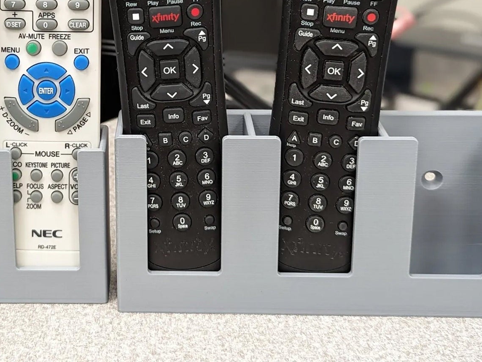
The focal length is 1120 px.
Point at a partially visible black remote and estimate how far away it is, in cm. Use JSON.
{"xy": [331, 55], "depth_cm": 55.6}
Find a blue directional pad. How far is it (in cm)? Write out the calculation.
Pixel: (46, 90)
Edge pixels: (19, 81), (74, 99)
Size in the image = sqrt((74 - 19)^2 + (99 - 81)^2) = 58 px
Real size: about 2.9 cm
Depth = focal length * real size / size in the image = 1120 * 2.9 / 58 = 56.0 cm
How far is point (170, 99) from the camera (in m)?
0.556
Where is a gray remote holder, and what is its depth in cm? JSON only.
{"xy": [394, 226], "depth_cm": 56.4}
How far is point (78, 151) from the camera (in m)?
0.556
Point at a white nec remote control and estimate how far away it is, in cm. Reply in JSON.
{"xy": [46, 71], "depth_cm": 56.2}
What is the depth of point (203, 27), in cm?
55.1
